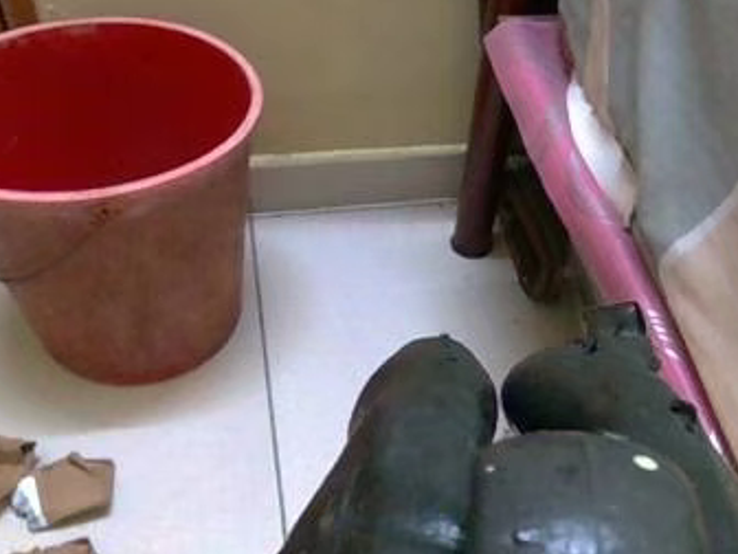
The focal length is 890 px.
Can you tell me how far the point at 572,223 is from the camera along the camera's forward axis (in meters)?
0.694

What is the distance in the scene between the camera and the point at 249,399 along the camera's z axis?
0.958m

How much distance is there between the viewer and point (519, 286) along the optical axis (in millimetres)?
1061

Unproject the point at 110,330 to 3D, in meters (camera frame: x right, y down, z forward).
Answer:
(-0.245, 0.053, 0.894)

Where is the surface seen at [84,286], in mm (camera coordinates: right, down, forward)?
(-253, 10, 842)

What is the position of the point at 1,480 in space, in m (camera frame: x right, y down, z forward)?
(-0.346, 0.193, 0.881)

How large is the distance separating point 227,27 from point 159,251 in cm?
28.2

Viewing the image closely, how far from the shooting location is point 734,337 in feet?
1.696

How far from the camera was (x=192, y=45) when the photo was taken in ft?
2.965

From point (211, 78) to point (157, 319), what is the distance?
0.241m

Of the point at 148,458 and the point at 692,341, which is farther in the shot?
the point at 148,458

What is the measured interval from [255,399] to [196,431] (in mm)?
70

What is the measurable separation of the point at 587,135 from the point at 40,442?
0.605 meters

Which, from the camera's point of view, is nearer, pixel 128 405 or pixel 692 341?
pixel 692 341

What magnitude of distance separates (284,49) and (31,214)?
35.8cm

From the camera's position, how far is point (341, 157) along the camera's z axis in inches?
43.56

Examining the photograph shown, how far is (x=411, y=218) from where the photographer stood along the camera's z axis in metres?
1.146

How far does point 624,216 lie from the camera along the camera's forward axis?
0.649 metres

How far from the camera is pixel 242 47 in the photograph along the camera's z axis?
0.997 metres

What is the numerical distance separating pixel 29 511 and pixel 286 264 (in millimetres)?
394
